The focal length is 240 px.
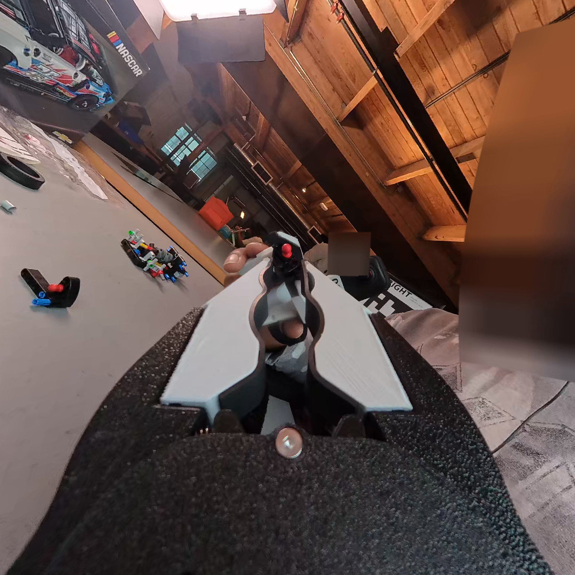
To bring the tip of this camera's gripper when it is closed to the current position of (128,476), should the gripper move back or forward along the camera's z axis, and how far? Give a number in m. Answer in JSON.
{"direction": "back", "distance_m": 0.106}

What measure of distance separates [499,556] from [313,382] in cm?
4.5

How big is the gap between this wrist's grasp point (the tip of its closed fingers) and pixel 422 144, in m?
3.747

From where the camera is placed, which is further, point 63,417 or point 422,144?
point 422,144

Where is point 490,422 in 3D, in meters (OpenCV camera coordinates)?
(0.171, 0.114, 0.203)

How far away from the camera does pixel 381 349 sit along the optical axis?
79 millimetres

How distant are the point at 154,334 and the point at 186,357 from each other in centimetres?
22.0

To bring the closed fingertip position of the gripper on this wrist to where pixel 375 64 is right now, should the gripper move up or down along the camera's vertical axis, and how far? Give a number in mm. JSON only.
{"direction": "up", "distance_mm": 2249}

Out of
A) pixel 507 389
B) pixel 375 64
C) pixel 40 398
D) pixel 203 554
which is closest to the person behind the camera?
pixel 203 554

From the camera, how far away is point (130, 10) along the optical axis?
1.503 feet

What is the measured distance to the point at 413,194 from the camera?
4146 mm

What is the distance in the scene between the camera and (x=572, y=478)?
0.158m

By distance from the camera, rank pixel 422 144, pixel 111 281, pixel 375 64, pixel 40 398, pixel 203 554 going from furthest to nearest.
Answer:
pixel 422 144 > pixel 375 64 > pixel 111 281 > pixel 40 398 > pixel 203 554

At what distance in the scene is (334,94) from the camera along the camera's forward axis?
3.671 metres

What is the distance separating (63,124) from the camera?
1.598ft

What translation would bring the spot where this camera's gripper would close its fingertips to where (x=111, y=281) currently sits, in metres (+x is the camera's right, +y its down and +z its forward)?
(-0.202, 0.008, 0.124)

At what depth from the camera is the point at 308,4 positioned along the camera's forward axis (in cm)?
293.1

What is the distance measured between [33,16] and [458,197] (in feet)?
11.637

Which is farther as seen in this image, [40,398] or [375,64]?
[375,64]

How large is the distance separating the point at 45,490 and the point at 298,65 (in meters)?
4.654

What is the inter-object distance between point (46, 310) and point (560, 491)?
376 millimetres

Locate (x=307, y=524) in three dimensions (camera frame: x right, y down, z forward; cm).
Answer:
(0.3, 4.0, 4.1)

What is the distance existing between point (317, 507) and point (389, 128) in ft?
14.291

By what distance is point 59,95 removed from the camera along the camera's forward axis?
44.7cm

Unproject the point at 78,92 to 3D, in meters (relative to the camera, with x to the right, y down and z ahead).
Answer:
(-0.403, -0.374, 0.464)

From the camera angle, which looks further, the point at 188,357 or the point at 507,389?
the point at 507,389

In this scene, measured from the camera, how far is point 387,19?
2.426 m
